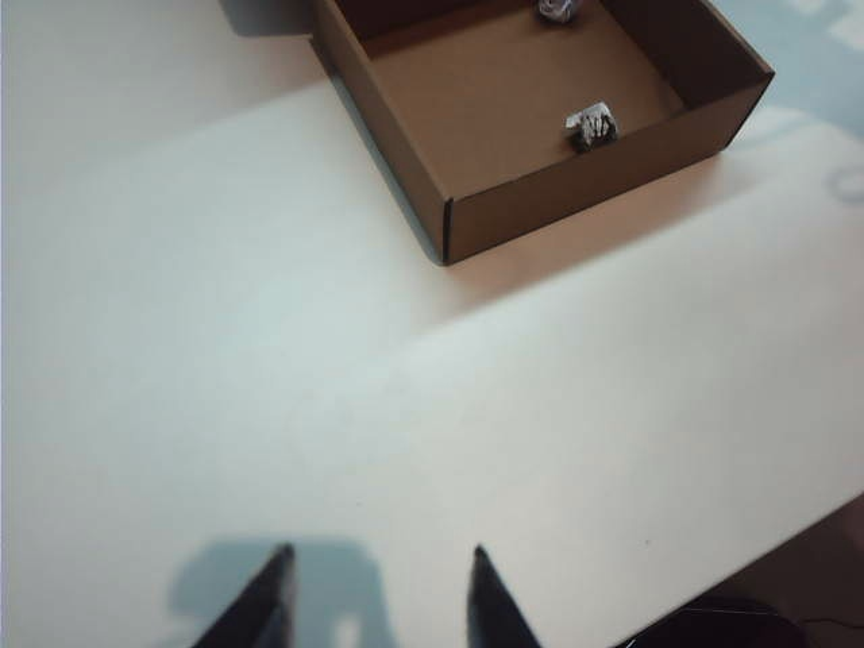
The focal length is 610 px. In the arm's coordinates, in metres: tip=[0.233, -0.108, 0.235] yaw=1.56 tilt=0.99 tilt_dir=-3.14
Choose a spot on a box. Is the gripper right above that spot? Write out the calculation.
Box: at (466, 87)
Going straight down, the gripper lands at: (424, 621)
Gap right in the picture ≈ 0.016 m
Gap up in the picture ≈ 0.327 m
Picture right, in the arm's axes = (cos(yaw), sin(yaw)) = (cos(1.56), sin(1.56)) = (0.011, 1.000)
Picture up, in the arm's axes = (-sin(yaw), cos(yaw)) = (-1.000, 0.011)
Move = gap right × picture right + gap up × picture up = 0.016 × (0.011, 1.000) + 0.327 × (-1.000, 0.011) = (-0.327, 0.020) m
Goal = tip + move = (0.233, -0.108) + (-0.327, 0.020) = (-0.094, -0.088) m
Length of the move = √((-0.327)² + 0.020²) = 0.328 m
Lined up (within 0.02 m)? 0.328 ≥ 0.02, so no
